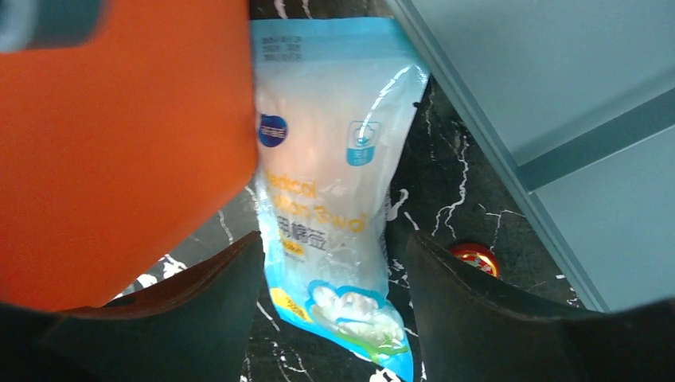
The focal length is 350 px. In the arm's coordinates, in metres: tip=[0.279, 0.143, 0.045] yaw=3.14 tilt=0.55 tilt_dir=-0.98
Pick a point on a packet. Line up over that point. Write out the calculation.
Packet: pixel (343, 75)
Spot straight below the gripper: (336, 234)
Offset right in the picture ≈ 0.001 m
Offset up in the picture ≈ 0.066 m
Picture right, in the arm's axes = (cos(yaw), sin(yaw)) = (cos(3.14), sin(3.14)) = (-1.000, 0.002)
Picture up, in the arm's axes = (-sin(yaw), cos(yaw)) = (-0.002, -1.000)
Move = offset right * picture right + offset up * picture up = 0.001 * (-1.000, 0.002) + 0.066 * (-0.002, -1.000) = (-0.001, -0.066) m
Target = tip + move = (0.279, 0.143) + (-0.001, -0.066) = (0.278, 0.077) m
Length of the move = sqrt((-0.001)^2 + (-0.066)^2) = 0.066 m
Lined up before the move (within 0.02 m)? 0.066 >= 0.02, so no
